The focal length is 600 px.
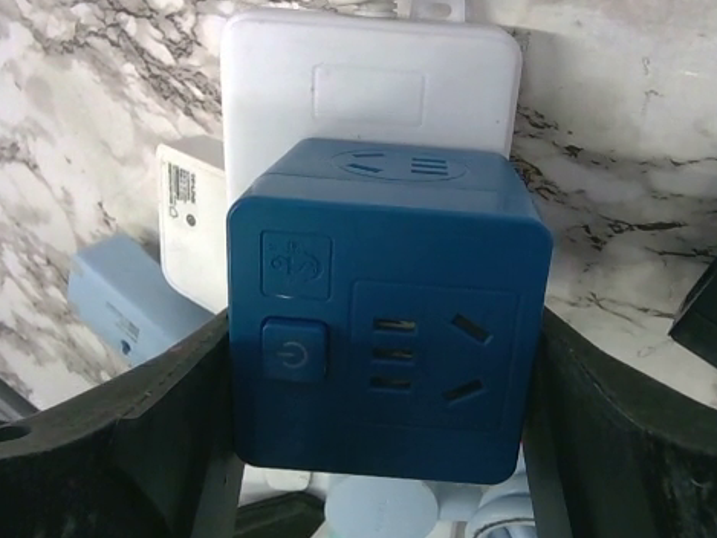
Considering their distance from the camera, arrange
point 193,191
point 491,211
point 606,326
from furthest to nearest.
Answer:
point 193,191 > point 606,326 > point 491,211

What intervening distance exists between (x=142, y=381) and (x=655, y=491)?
76 millimetres

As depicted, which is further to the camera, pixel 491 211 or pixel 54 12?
pixel 54 12

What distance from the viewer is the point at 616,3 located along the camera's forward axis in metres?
0.150

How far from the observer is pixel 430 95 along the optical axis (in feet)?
0.484

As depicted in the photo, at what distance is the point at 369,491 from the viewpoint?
194 millimetres

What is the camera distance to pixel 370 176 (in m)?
0.124

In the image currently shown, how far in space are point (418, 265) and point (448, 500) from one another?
0.111m

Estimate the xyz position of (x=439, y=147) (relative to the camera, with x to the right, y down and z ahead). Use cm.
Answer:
(2.1, -3.1, 15.2)

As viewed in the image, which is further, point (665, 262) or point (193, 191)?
point (193, 191)

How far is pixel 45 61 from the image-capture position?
32.9cm

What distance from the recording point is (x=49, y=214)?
386mm

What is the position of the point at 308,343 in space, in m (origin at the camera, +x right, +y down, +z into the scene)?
(-0.009, 0.014, 0.114)

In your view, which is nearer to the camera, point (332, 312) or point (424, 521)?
point (332, 312)

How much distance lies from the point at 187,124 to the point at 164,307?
8.5 centimetres

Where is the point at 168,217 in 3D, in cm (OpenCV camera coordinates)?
(-8.2, -2.3, 26.8)

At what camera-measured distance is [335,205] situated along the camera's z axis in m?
0.107

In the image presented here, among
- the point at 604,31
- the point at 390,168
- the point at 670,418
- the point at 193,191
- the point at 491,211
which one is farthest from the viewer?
the point at 193,191

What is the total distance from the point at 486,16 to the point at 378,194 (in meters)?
0.093

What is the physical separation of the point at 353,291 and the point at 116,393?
1.65 inches

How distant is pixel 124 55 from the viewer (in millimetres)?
285

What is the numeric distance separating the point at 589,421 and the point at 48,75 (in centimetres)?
34.2

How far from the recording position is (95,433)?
0.249 ft
